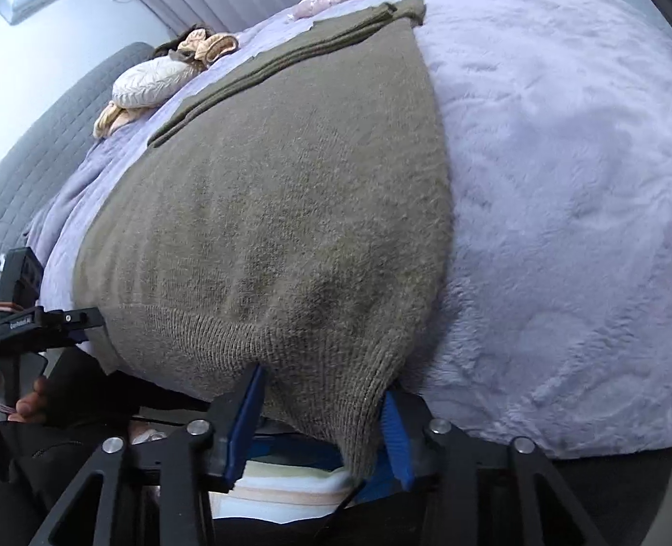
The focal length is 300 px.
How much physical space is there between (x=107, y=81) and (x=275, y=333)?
1905mm

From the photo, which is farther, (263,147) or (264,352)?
(263,147)

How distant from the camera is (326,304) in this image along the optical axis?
0.10 m

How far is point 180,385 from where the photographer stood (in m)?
0.16

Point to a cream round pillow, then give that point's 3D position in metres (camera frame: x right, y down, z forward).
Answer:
[150,81], at (-0.628, -0.695, 0.732)

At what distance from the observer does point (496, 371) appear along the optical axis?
0.08 meters

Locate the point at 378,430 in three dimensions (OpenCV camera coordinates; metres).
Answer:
(0.016, 0.058, 0.099)

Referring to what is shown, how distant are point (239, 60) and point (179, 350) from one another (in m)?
0.67

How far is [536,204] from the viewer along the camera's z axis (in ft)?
0.25

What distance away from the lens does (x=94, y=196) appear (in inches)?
20.35

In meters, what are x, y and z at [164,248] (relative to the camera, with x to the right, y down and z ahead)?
(-0.109, -0.018, 0.168)

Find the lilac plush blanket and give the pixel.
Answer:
(566, 207)

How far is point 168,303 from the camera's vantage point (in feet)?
0.50

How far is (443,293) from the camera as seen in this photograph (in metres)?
0.09

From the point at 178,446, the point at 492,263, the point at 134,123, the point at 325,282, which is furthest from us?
the point at 134,123

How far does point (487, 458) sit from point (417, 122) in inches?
4.81

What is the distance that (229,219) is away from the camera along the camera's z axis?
0.15m

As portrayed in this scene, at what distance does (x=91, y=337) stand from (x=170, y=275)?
6.77 inches

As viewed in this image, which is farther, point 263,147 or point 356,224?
point 263,147
